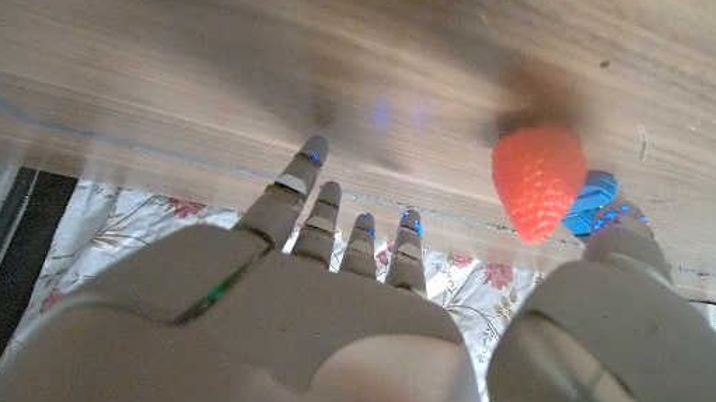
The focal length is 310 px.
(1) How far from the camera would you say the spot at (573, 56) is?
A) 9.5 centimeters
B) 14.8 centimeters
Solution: A
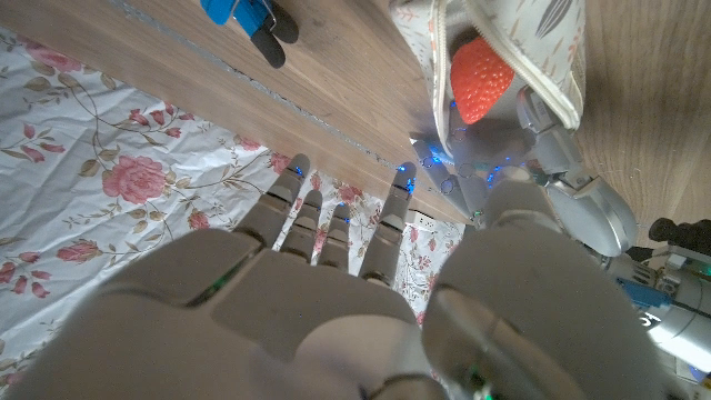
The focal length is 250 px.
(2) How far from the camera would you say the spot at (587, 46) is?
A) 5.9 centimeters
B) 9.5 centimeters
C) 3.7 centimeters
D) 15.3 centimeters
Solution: D
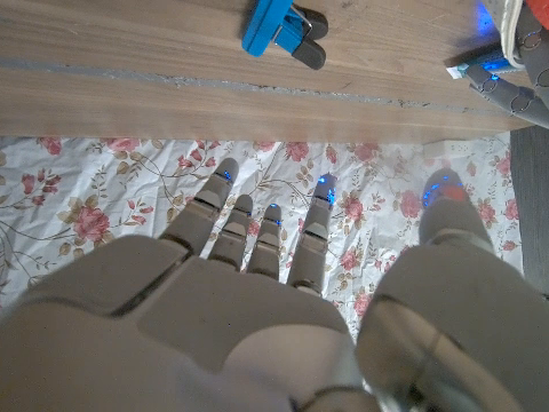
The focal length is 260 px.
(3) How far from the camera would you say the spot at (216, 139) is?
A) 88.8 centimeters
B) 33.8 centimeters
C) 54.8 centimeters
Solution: C
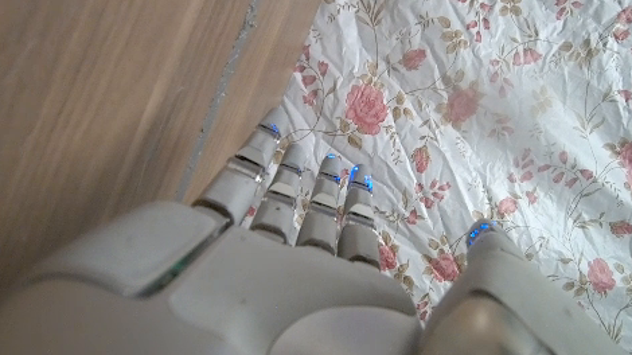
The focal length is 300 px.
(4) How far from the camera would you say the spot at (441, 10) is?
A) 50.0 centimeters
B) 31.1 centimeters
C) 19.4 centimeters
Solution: A
